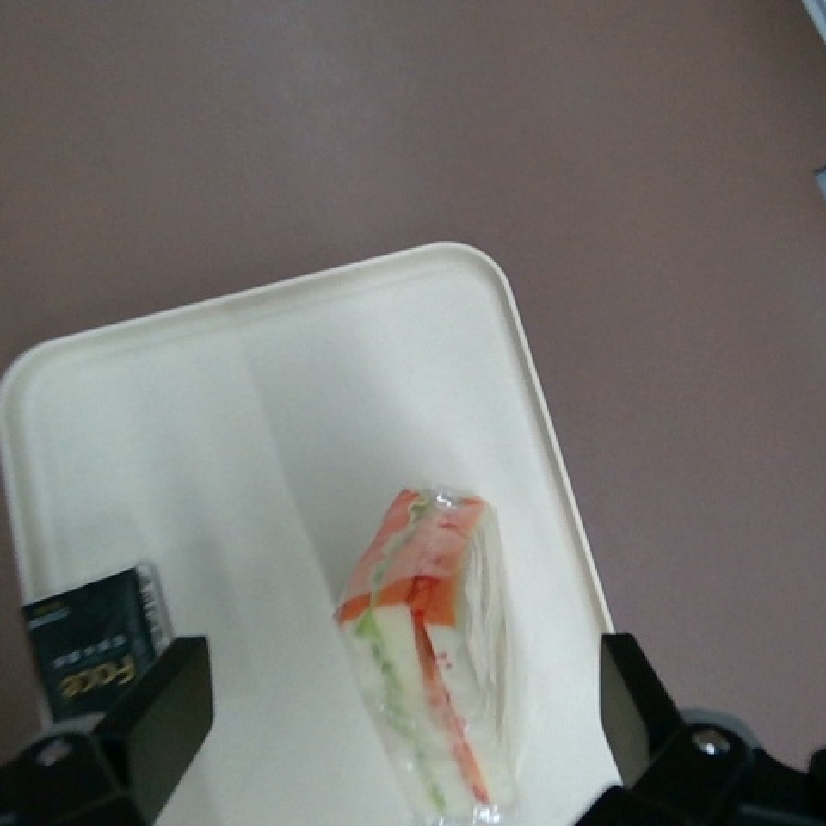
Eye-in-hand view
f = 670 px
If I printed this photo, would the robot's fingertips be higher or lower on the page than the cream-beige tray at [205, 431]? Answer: The robot's fingertips are lower in the photo.
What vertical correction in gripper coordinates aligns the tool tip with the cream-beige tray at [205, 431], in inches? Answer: Move 0.8 in up.
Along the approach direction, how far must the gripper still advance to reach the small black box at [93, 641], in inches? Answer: Estimated 5.0 in.
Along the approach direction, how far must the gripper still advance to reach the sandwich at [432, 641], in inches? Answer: Estimated 2.4 in.
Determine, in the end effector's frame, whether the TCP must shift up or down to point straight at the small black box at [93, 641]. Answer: Go down.
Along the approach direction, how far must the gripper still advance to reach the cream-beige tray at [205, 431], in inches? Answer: Estimated 7.3 in.
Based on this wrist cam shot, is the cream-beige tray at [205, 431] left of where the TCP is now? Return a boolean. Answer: True
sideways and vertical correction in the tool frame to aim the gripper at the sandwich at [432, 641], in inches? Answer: It's 0.1 in to the right and 1.2 in down.
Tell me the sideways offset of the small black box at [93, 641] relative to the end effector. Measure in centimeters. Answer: 15.0 cm to the left.
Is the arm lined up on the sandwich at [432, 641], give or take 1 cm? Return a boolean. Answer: False
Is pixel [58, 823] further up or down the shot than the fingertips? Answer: In the shot, pixel [58, 823] appears further down.
